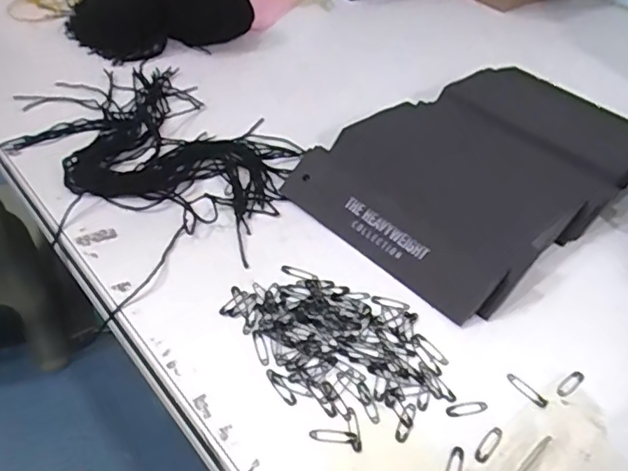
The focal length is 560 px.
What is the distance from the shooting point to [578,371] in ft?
0.901

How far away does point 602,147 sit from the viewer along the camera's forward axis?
0.416 metres

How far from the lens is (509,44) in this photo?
1.922ft

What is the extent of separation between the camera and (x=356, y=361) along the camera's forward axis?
25.6cm

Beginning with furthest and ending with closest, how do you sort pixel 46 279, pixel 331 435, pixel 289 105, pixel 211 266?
pixel 46 279
pixel 289 105
pixel 211 266
pixel 331 435

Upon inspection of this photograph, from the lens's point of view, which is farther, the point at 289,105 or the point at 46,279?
the point at 46,279

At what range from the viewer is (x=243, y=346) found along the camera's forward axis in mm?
251

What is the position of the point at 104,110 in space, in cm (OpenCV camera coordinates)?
(-13.7, -8.1, 35.3)

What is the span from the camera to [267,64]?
42.2 centimetres

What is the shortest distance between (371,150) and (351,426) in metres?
0.170

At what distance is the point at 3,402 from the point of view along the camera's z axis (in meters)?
1.003

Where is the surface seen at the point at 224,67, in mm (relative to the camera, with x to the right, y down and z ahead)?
(-69, -129, 425)

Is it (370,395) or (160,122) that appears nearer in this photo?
(370,395)

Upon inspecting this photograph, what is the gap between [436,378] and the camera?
0.257 metres

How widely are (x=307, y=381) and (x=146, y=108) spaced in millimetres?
220

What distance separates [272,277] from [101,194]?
110 mm

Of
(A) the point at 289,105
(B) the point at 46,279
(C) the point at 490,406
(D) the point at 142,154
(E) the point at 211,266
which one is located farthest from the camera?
(B) the point at 46,279

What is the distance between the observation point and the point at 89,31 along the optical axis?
42.4 centimetres

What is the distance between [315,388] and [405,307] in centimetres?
7.0

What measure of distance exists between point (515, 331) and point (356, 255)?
0.086m

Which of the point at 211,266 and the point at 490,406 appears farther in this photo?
the point at 211,266

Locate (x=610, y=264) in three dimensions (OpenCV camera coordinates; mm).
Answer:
(166, 17, 336)
